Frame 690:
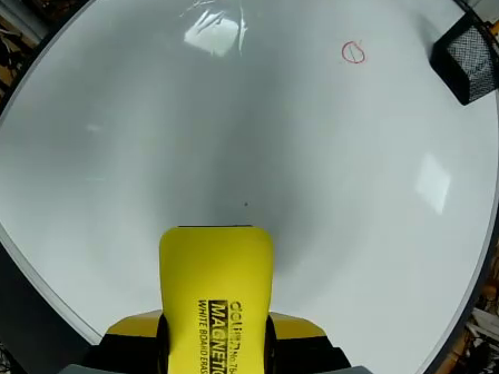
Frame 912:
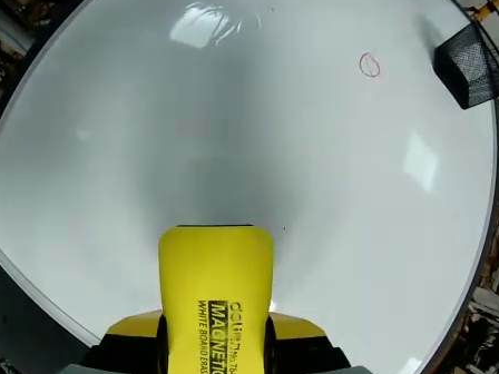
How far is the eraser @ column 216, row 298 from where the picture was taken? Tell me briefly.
The depth is 8.3 centimeters.
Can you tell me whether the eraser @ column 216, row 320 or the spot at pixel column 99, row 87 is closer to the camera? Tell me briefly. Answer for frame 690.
The eraser @ column 216, row 320, it seems.
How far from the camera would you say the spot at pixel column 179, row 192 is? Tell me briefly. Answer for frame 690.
It's about 15.7 centimeters away.
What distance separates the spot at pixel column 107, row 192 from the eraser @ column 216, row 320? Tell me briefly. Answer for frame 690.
My estimate is 12.9 centimeters.
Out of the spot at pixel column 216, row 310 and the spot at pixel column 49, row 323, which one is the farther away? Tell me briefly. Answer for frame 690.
It's the spot at pixel column 49, row 323.
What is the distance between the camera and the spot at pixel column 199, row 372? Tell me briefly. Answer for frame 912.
Somewhere near 7.6 centimeters.
